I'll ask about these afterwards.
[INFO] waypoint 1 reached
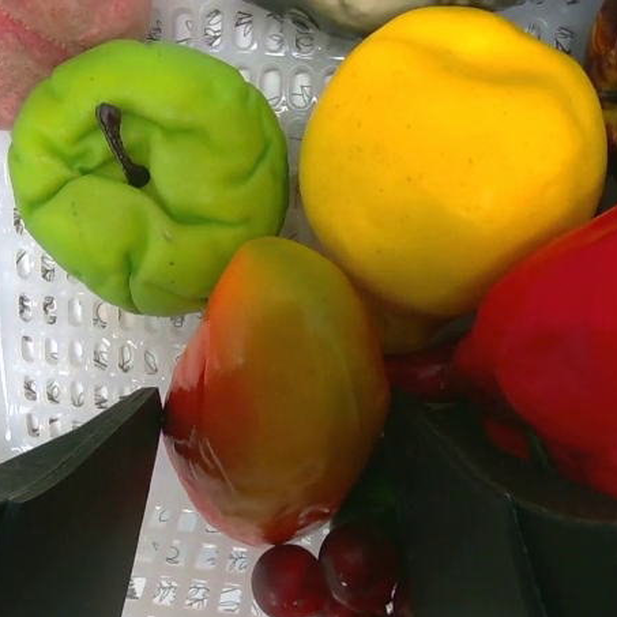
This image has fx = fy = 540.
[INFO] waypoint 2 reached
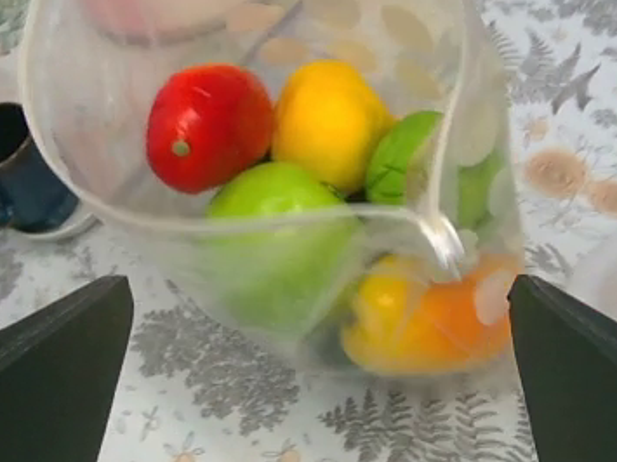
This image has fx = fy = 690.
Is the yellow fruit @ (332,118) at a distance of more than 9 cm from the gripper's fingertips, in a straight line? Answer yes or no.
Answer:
Yes.
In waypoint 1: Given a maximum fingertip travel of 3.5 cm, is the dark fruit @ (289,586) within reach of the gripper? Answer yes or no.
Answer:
No.
